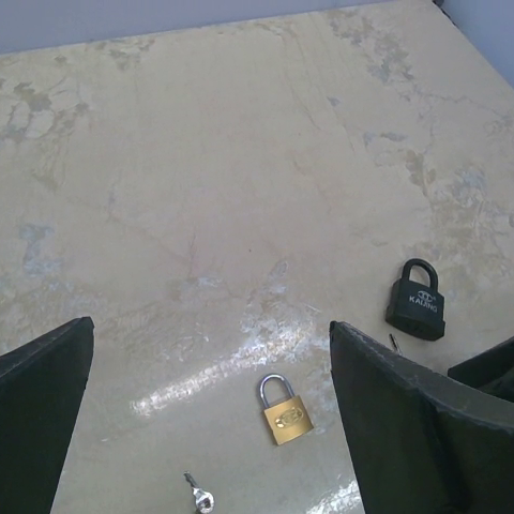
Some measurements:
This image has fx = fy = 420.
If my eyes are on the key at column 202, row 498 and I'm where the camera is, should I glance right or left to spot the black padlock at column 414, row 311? right
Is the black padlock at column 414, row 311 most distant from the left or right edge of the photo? left
